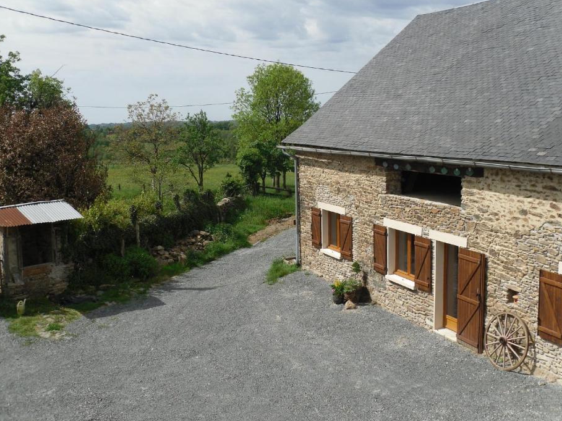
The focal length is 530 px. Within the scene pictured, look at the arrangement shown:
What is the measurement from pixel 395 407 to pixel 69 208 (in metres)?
9.65

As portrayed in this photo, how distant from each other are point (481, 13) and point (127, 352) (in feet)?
39.0

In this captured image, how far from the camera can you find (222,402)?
8.73 meters

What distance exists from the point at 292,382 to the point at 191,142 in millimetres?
20719

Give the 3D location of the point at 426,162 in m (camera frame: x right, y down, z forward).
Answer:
(2.81, -0.94, 10.23)

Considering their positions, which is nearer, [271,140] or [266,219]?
[266,219]

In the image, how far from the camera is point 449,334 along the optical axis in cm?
1063

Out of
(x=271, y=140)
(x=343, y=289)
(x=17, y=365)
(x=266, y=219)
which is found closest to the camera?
(x=17, y=365)

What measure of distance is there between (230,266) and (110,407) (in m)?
8.85

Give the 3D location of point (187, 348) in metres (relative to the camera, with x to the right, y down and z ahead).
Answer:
(-1.96, 2.88, 10.98)

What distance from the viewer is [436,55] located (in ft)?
44.2

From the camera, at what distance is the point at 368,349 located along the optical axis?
10.4 m

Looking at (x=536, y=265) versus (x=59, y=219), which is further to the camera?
(x=59, y=219)

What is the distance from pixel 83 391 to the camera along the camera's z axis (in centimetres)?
918

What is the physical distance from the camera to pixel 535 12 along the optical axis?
39.6 feet

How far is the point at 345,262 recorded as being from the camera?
534 inches

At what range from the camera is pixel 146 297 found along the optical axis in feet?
47.0

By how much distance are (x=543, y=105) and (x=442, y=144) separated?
1.83m

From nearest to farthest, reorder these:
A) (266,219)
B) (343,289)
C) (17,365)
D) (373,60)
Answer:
1. (17,365)
2. (343,289)
3. (373,60)
4. (266,219)

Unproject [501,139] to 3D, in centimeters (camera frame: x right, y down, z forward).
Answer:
(384, -123, 921)

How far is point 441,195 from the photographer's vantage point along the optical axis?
1161cm

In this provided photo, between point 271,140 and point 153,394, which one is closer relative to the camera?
point 153,394

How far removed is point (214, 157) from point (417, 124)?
19489mm
